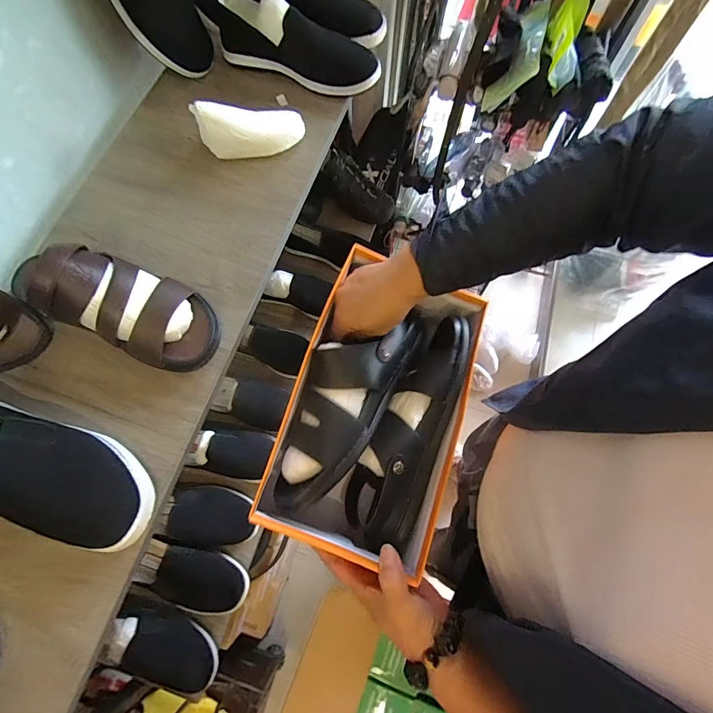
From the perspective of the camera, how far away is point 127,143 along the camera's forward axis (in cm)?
56.1

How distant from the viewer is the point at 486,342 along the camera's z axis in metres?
1.31

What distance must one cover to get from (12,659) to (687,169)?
0.67 metres

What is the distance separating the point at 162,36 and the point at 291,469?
0.61 metres

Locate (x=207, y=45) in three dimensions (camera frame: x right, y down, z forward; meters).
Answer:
(-0.225, -0.470, 0.584)

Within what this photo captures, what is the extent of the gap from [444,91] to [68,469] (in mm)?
908

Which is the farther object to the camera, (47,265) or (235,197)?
(235,197)

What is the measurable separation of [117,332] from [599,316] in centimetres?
154.0

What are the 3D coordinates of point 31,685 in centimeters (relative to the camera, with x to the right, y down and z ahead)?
(-29.4, 29.8, 35.0)

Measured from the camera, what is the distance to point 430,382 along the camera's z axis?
0.45 metres

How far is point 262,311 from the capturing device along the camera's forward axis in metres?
0.90

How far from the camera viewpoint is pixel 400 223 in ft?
3.86

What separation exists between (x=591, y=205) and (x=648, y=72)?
87.0 centimetres

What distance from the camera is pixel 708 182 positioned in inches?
9.32

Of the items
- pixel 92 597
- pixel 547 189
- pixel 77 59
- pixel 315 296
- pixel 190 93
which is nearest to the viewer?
pixel 547 189

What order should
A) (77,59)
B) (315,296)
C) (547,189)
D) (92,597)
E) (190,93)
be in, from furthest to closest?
(315,296)
(190,93)
(77,59)
(92,597)
(547,189)

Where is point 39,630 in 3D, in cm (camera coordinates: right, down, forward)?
(-29.9, 25.9, 36.4)

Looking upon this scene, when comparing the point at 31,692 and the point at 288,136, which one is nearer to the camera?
the point at 31,692

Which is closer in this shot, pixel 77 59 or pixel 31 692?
pixel 31 692

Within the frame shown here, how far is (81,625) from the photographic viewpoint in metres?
0.36

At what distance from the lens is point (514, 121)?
77.7 centimetres

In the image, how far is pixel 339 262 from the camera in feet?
3.08

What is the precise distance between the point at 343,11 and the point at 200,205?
400mm
